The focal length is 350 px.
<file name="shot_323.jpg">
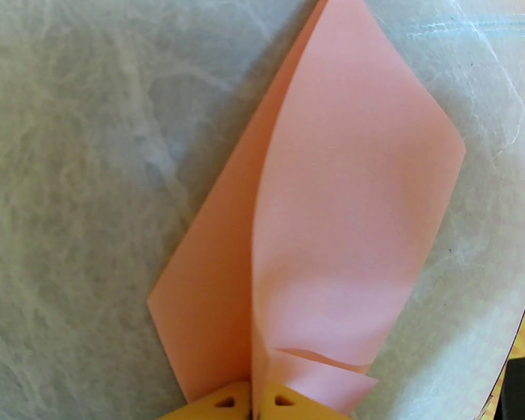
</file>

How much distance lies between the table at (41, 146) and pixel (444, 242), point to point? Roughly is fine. 0.16 m
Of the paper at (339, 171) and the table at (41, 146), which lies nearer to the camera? the table
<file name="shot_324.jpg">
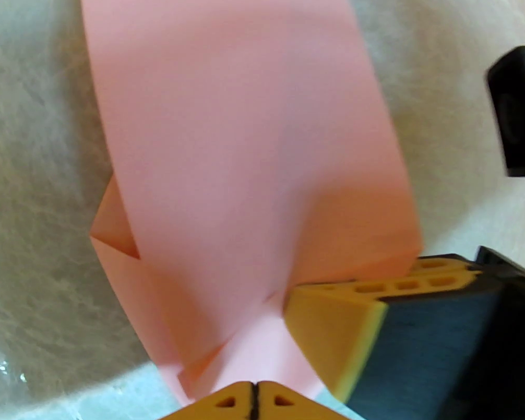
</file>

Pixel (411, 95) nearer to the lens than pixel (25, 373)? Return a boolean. false
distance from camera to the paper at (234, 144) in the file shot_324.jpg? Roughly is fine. 0.10 m
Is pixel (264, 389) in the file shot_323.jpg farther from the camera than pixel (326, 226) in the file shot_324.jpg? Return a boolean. false
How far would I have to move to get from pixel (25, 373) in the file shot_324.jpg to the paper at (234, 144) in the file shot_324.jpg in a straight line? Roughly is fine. 0.09 m
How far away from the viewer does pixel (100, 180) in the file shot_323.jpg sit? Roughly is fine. 0.06 m
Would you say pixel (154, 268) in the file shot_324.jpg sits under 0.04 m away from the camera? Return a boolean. false
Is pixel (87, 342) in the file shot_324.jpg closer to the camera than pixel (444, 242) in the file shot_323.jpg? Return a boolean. true
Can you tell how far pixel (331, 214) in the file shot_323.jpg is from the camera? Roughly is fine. 0.10 m
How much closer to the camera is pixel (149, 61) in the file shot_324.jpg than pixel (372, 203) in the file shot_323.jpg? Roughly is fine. 0.02 m
